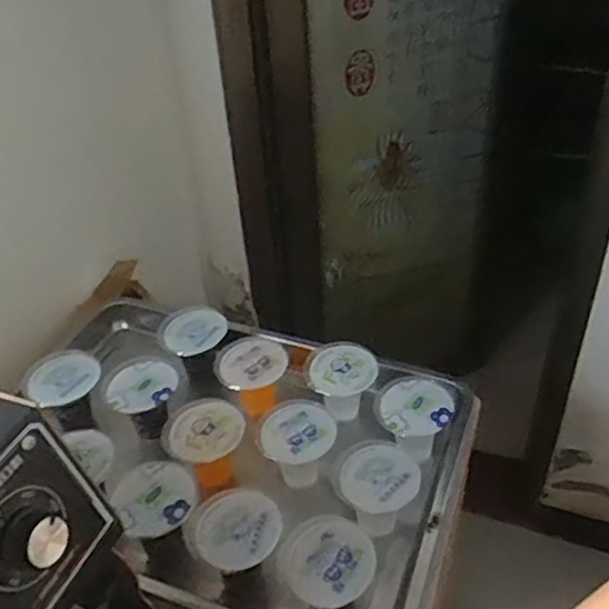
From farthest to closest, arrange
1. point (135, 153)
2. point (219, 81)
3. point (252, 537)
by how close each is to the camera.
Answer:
1. point (135, 153)
2. point (219, 81)
3. point (252, 537)

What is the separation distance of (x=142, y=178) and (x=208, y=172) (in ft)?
0.460

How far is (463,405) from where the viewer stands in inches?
33.30

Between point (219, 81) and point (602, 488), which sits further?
point (602, 488)

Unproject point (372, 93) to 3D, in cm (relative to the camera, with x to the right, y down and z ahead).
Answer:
(15.0, -46.4, 142.4)

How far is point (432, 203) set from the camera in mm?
1585

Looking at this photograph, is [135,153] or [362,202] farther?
[362,202]

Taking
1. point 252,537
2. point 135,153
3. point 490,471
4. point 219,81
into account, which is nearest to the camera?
point 252,537

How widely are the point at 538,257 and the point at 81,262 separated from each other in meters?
1.134

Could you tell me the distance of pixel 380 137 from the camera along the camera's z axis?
145.9 centimetres

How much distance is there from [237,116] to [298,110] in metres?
0.154

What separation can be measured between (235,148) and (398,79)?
15.15 inches

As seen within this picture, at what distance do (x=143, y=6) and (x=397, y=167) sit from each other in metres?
0.648

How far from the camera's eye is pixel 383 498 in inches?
27.59

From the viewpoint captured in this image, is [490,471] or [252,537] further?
[490,471]

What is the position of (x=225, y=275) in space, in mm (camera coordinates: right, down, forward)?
(-178, -67, 1496)

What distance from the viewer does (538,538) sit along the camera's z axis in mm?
1614

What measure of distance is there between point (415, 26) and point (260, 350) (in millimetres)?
794

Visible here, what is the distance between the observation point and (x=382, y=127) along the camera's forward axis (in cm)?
146.3

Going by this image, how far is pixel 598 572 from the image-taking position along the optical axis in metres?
1.595

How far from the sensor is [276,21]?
121.2 centimetres

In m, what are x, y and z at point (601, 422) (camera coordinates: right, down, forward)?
(0.650, 0.259, 1.423)

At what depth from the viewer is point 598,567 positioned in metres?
1.589
